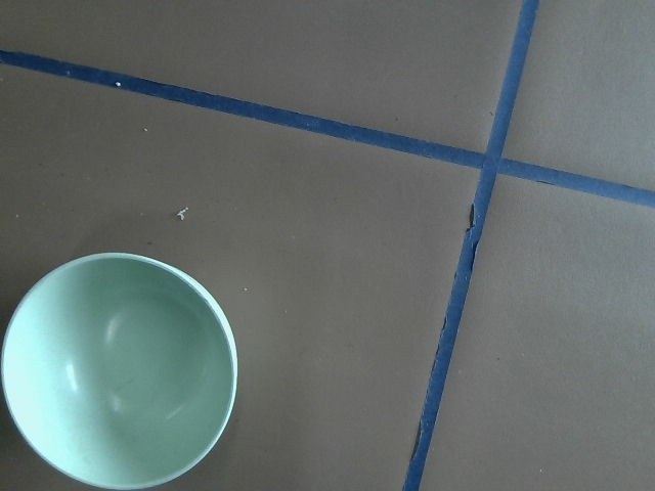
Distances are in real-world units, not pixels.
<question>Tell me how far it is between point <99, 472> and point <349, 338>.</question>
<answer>167 mm.</answer>
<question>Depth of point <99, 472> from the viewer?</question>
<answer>273 mm.</answer>
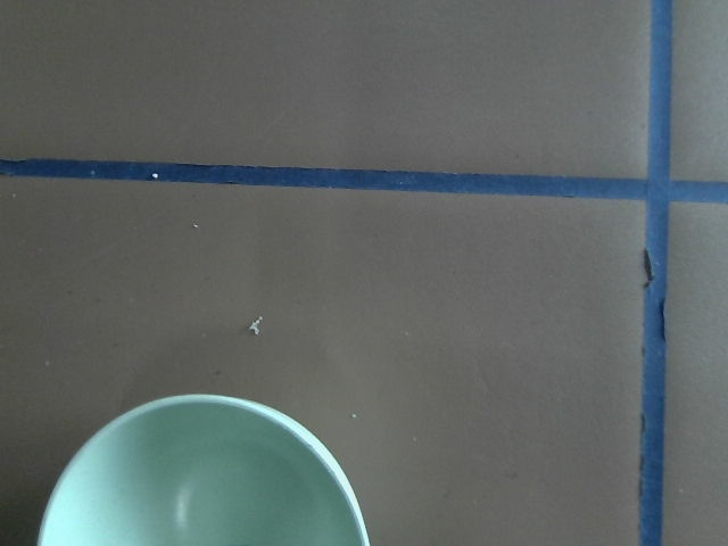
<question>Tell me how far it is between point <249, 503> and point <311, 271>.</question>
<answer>113 mm.</answer>
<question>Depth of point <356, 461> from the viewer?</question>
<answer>254 mm.</answer>
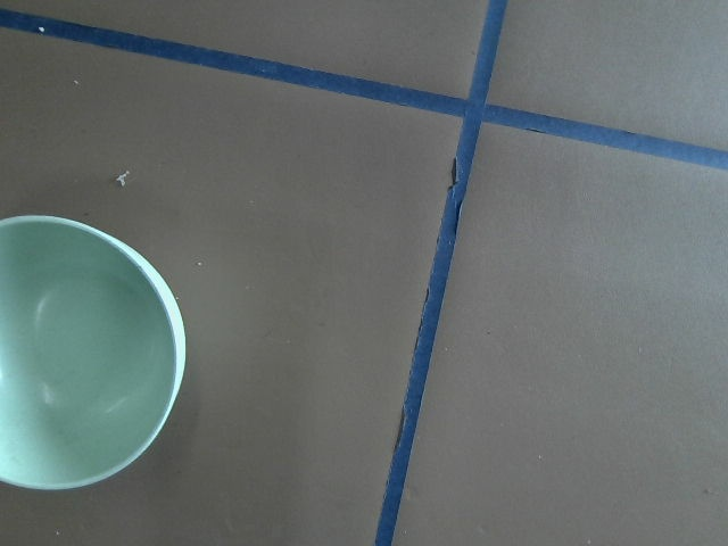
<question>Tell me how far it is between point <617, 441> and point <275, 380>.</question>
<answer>206 mm.</answer>
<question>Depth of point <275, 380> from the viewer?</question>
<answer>311 mm.</answer>
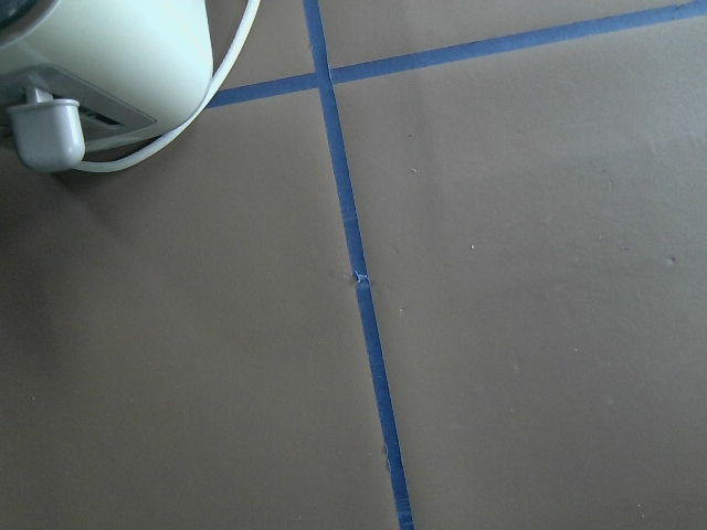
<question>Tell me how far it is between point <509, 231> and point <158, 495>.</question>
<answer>302 mm.</answer>
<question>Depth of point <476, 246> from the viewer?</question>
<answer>343 mm.</answer>
